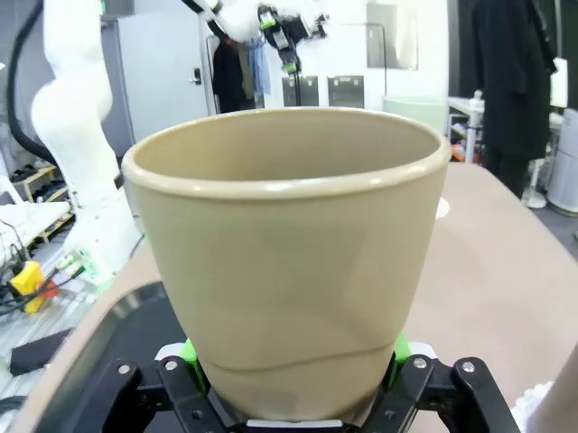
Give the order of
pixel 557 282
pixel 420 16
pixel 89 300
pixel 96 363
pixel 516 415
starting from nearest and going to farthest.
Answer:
1. pixel 516 415
2. pixel 96 363
3. pixel 557 282
4. pixel 89 300
5. pixel 420 16

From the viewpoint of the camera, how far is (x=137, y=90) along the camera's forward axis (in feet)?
11.990

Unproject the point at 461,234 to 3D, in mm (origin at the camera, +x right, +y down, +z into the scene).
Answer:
(220, 11, 386)

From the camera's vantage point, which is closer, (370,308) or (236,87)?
(370,308)

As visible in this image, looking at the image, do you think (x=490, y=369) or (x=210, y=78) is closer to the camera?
(x=490, y=369)

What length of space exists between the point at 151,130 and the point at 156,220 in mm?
4463

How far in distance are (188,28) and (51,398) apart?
4086 mm

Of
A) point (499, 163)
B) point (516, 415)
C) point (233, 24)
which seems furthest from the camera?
point (499, 163)

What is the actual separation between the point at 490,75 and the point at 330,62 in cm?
222.1

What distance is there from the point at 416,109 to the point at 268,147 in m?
0.319

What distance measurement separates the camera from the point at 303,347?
0.071m

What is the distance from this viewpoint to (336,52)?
10.760 feet

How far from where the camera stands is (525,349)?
0.721 ft

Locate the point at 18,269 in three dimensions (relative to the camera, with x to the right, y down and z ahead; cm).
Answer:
(-55.0, 8.6, 49.2)

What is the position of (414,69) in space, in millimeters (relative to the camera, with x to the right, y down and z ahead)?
(1407, -1795, 3239)

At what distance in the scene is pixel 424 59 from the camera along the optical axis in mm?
3162

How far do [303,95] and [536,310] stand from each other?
369.5cm

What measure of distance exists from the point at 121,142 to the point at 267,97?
214.1 centimetres

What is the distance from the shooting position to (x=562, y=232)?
184.5 centimetres

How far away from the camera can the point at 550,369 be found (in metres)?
0.194

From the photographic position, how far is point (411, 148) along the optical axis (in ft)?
0.300

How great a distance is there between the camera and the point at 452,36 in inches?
116.71

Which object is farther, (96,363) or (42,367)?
(42,367)
